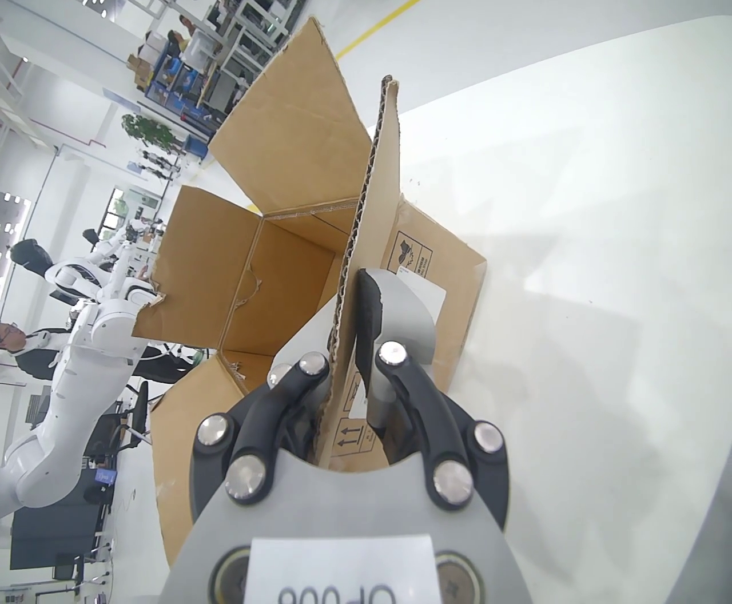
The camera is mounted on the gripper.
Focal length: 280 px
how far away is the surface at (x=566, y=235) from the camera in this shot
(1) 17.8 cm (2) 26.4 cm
(2) 26.4 cm
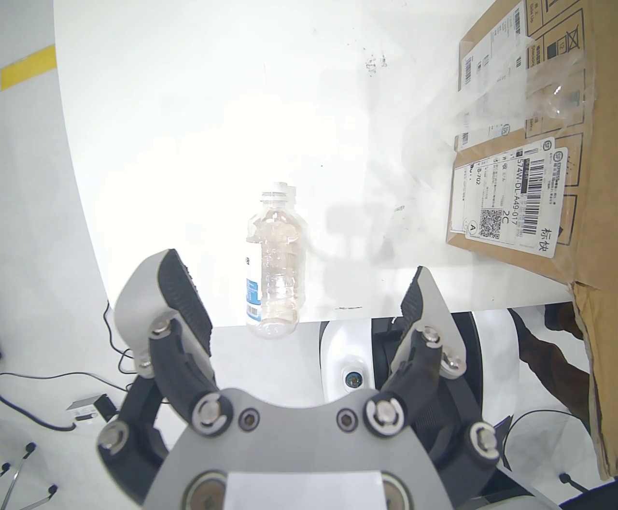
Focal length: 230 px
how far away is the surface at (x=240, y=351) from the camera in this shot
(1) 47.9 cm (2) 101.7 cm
(2) 101.7 cm
